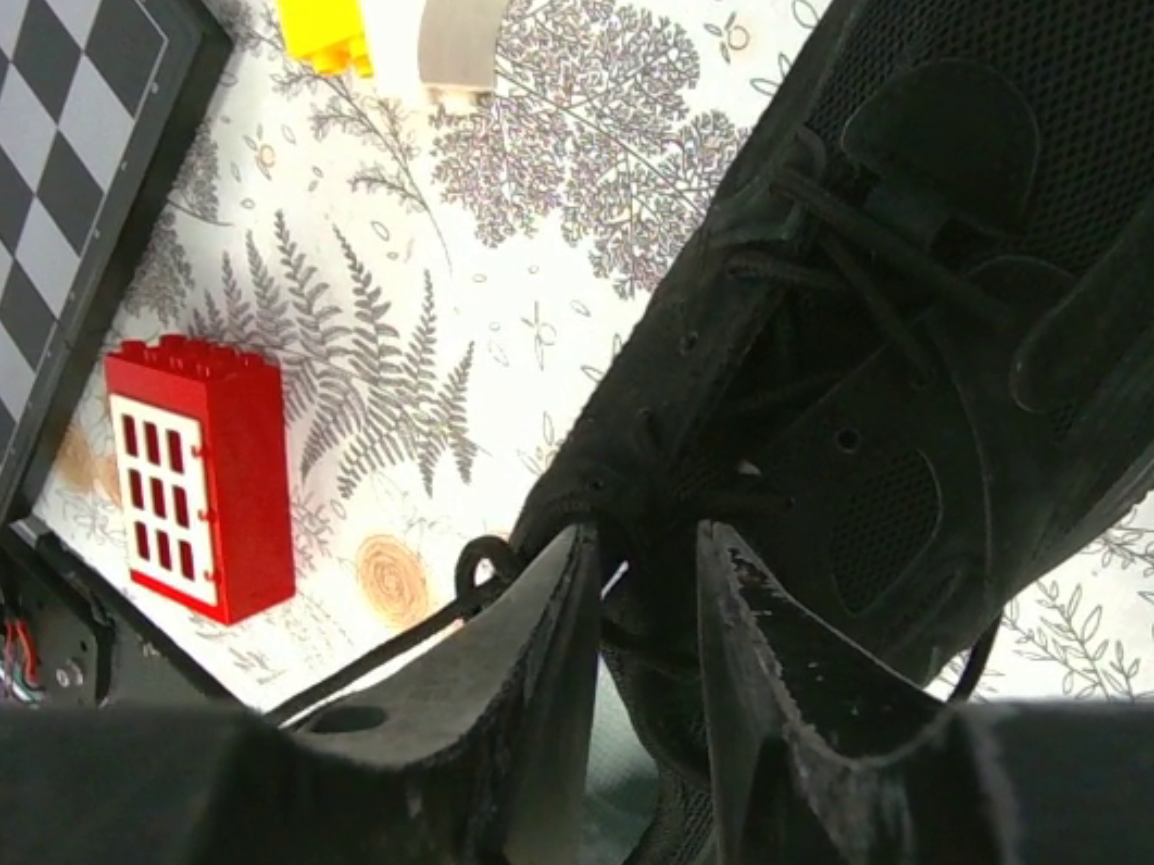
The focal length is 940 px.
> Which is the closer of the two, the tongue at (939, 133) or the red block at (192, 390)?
tongue
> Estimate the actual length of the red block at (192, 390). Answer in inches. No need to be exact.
4
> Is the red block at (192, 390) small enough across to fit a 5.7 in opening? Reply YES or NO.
YES
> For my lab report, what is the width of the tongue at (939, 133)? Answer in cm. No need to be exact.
3
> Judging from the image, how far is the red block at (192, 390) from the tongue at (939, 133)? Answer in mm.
280
